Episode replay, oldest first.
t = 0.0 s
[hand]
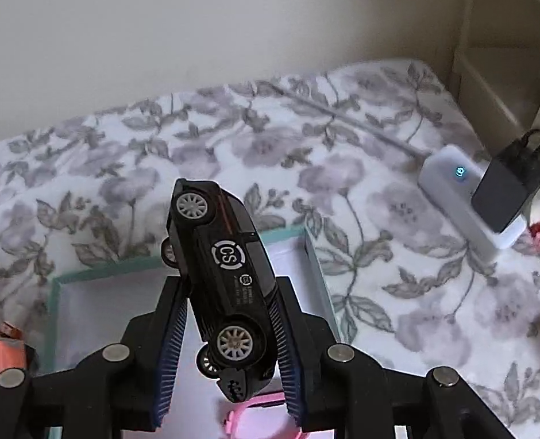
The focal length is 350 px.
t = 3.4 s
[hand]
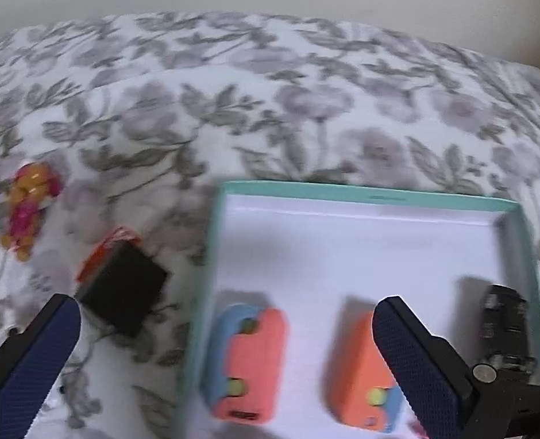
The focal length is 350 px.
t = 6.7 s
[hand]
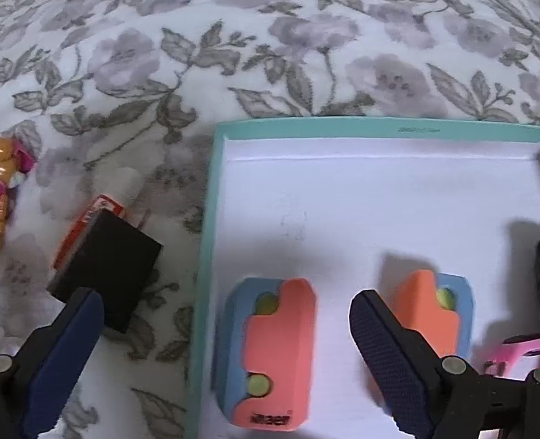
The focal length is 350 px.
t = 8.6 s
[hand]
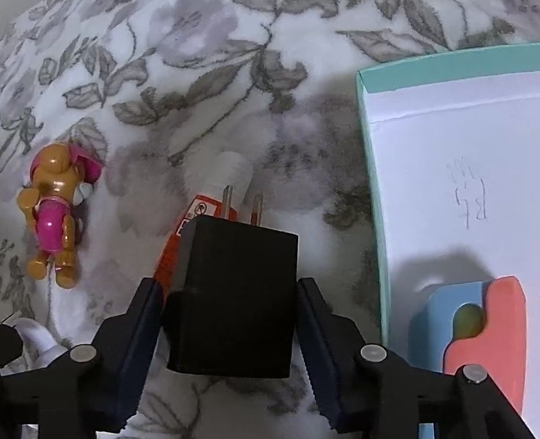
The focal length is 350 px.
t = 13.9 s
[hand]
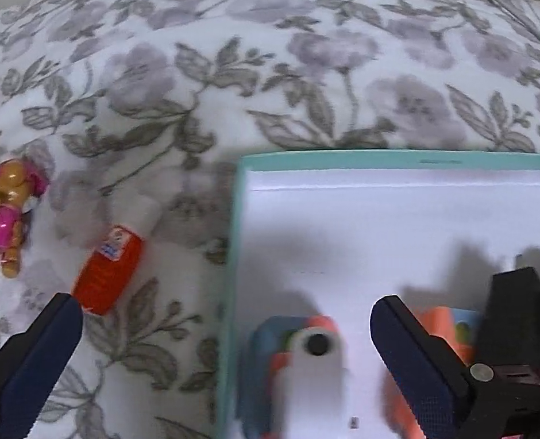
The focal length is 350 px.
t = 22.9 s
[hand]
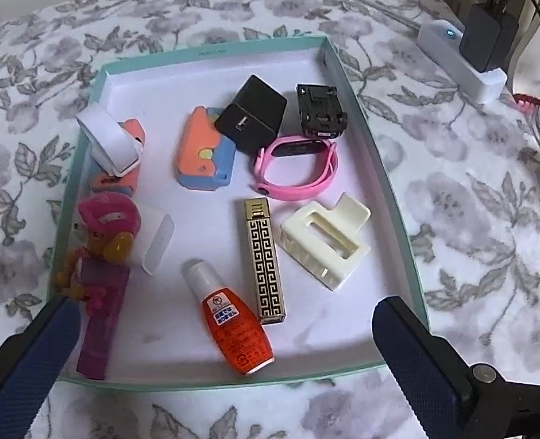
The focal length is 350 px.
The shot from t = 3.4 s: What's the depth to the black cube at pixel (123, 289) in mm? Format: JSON {"estimate_mm": 193}
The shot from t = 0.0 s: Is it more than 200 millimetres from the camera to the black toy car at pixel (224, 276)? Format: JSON {"estimate": false}
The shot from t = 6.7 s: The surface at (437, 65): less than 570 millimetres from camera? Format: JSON {"estimate": true}
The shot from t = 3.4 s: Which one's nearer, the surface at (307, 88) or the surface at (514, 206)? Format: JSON {"estimate": "surface at (514, 206)"}
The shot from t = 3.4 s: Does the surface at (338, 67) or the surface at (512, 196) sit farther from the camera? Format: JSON {"estimate": "surface at (338, 67)"}
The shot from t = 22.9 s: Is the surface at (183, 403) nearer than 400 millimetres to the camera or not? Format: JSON {"estimate": true}
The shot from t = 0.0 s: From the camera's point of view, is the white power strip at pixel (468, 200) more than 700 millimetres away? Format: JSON {"estimate": false}
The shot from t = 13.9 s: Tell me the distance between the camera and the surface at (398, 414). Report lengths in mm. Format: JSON {"estimate_mm": 148}
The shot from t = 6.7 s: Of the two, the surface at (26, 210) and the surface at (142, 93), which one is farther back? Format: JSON {"estimate": "surface at (142, 93)"}
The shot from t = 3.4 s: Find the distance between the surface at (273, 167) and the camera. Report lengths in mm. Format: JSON {"estimate_mm": 275}
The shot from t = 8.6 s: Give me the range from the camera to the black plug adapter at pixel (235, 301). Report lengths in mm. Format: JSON {"estimate_mm": 112}
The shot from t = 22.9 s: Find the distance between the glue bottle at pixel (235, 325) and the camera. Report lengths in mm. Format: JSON {"estimate_mm": 195}
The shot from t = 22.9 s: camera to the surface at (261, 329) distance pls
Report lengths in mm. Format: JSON {"estimate_mm": 199}
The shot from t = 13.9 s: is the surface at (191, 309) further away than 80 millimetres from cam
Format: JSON {"estimate": true}
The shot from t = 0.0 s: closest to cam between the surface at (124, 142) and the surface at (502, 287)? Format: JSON {"estimate": "surface at (502, 287)"}
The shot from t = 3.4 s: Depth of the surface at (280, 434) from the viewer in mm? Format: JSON {"estimate_mm": 183}
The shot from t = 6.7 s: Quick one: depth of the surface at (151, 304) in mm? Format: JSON {"estimate_mm": 178}
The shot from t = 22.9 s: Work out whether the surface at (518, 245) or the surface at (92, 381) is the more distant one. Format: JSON {"estimate": "surface at (518, 245)"}
